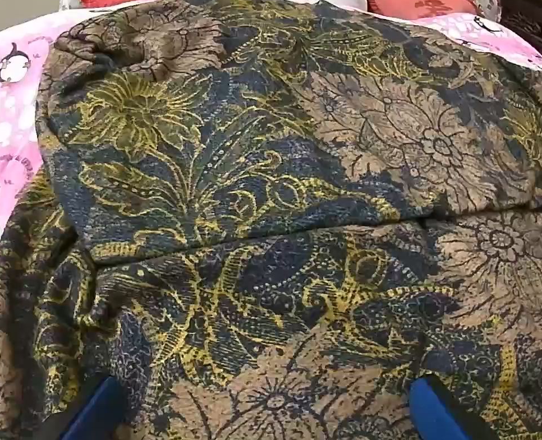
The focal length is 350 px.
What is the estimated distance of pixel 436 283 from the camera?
118 millimetres

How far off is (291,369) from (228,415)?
0.024 m

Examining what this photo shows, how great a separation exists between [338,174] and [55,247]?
128mm

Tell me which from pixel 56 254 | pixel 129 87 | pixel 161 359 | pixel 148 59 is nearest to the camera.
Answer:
pixel 161 359

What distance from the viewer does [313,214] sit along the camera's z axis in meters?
0.138

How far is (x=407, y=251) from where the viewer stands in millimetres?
130

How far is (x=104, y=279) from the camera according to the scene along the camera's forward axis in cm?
11.2

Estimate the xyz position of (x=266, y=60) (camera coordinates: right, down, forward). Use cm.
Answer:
(-0.3, -10.8, 21.6)

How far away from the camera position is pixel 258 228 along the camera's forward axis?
0.128 m

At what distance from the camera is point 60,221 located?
0.127m

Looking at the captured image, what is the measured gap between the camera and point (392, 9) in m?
0.723

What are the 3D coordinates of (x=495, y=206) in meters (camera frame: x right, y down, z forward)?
(0.123, -0.012, 0.163)

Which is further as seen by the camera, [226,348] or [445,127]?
[445,127]

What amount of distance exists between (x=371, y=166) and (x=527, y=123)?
0.202m

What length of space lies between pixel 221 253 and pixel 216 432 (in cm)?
5.9

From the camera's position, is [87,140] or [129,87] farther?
[129,87]

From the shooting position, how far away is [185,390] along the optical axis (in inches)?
3.59

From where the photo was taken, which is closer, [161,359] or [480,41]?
[161,359]

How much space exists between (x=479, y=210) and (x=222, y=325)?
0.143 meters

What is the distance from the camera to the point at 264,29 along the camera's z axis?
0.237m

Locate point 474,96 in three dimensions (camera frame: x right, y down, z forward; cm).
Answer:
(16.8, -11.1, 24.2)

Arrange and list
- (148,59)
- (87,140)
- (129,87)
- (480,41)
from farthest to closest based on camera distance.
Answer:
(480,41)
(148,59)
(129,87)
(87,140)

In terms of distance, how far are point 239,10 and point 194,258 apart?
0.762 feet
